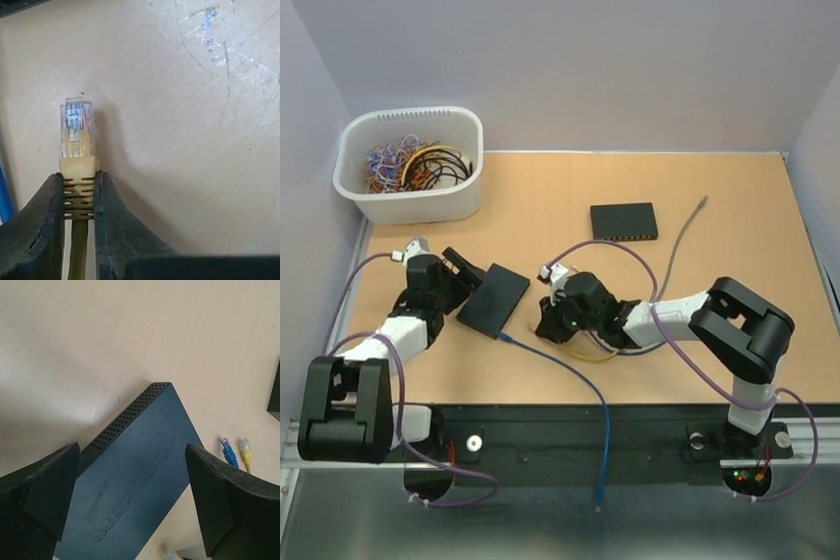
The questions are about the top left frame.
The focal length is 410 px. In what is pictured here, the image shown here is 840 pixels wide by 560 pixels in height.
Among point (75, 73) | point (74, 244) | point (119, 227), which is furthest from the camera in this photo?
point (75, 73)

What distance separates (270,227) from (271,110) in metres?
0.040

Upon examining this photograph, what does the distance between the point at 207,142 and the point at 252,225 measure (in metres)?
0.032

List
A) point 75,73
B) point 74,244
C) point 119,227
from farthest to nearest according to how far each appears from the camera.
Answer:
point 75,73, point 74,244, point 119,227

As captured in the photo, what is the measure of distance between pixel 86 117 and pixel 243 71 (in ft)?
0.187

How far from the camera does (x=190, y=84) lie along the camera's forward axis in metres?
0.150

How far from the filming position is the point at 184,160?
15.0cm

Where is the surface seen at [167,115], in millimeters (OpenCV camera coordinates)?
(10, -9, 152)

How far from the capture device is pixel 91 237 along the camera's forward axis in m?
0.154

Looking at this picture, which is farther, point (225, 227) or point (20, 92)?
point (20, 92)

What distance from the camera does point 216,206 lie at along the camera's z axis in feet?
0.483

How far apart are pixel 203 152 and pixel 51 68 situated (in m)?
0.070

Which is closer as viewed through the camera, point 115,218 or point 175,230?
point 115,218

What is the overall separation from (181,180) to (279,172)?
0.108 ft

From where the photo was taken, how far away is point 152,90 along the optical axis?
0.154 metres

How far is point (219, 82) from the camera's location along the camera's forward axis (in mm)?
147

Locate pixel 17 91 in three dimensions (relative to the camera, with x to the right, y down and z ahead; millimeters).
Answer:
(-53, -21, 170)

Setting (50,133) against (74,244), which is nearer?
(74,244)

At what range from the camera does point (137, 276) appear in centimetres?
3.4

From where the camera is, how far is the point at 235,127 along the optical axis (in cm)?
14.6

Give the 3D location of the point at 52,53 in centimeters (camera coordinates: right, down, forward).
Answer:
(-3.6, -3.6, 16.5)

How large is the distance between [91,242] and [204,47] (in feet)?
0.275

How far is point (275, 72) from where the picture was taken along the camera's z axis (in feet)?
0.467
